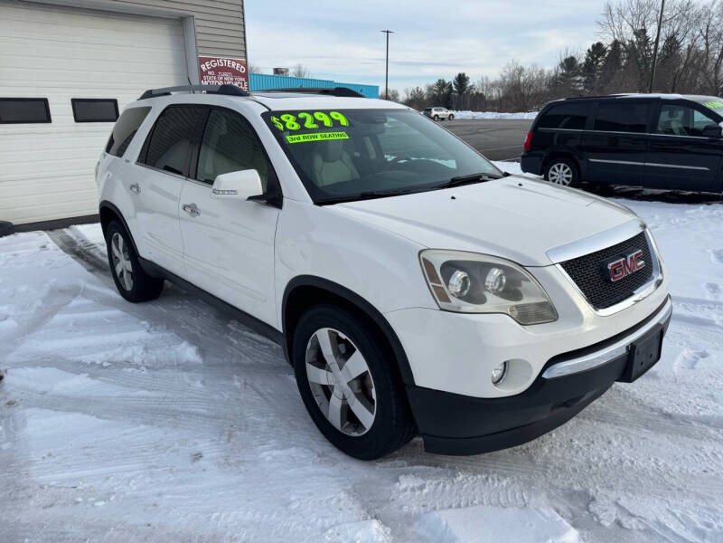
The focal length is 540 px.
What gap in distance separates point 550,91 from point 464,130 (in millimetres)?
43883

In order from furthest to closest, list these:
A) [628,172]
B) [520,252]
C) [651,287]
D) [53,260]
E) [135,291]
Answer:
1. [628,172]
2. [53,260]
3. [135,291]
4. [651,287]
5. [520,252]

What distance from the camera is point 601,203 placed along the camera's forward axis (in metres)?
3.11

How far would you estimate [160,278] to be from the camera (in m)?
4.59

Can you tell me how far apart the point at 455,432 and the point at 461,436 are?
0.03 metres

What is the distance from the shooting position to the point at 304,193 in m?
2.85

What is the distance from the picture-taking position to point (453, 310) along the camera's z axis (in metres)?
2.15

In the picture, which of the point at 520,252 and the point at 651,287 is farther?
the point at 651,287

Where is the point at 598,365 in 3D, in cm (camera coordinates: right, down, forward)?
(101, 40, 230)

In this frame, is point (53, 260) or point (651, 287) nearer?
point (651, 287)

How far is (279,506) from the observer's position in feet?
8.05

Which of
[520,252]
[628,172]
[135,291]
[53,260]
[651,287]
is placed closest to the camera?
[520,252]

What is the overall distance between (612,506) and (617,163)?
26.6 ft

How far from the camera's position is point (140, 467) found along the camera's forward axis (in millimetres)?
2738

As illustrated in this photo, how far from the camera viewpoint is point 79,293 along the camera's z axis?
536cm

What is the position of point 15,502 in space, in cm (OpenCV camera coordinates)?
(-161, 108, 252)

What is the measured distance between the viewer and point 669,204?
8.64 m

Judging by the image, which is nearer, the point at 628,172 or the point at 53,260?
the point at 53,260

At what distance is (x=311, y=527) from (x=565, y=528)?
107 centimetres

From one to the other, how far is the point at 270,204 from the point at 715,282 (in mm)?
4287

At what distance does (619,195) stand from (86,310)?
8.79 m

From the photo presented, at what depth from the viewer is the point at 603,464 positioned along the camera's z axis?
106 inches

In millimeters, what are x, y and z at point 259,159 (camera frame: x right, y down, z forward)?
(-595, -653, 3158)
